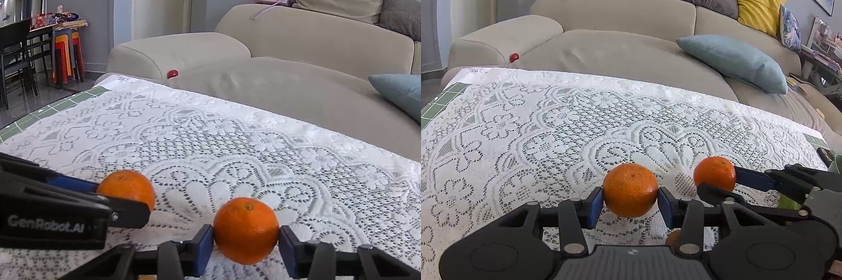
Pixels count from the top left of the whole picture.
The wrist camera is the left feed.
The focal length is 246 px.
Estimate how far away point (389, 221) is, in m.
0.223
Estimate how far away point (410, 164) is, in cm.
33.0
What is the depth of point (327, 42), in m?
0.940
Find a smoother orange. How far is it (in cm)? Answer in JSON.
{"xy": [246, 230], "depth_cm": 13.4}
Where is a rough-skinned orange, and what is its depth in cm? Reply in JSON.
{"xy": [127, 188], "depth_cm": 15.7}
